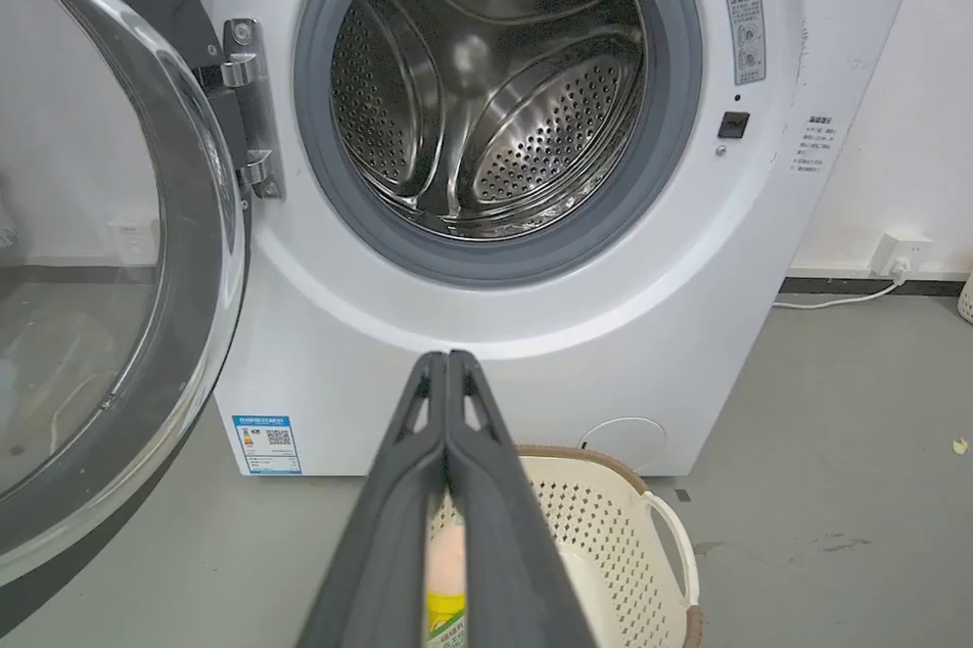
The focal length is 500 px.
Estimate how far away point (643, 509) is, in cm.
50.1
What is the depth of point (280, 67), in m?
0.393
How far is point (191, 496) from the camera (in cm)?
66.2
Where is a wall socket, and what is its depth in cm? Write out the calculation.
Position in the image: (901, 245)
Edges: (886, 276), (912, 230)
Apparent size = sqrt((912 - 886)^2 + (276 - 230)^2) = 53 px
True size ≈ 11.0 cm
Distance = focal length * true size / apparent size = 500 * 11.0 / 53 = 103.8 cm
